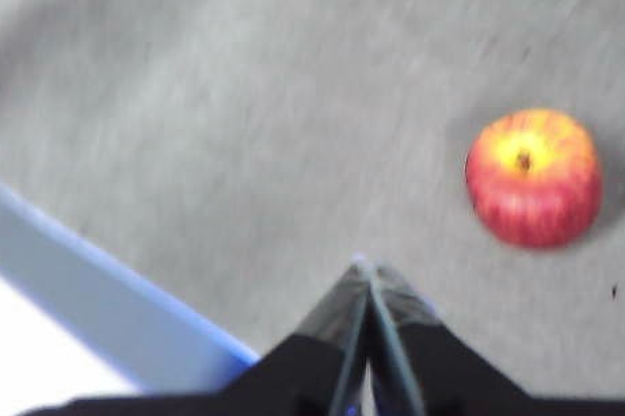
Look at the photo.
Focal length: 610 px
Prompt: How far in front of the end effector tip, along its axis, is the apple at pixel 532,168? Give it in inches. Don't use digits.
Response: Seven inches.

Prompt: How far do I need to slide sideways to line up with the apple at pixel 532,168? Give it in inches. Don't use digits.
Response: Three inches to the right.

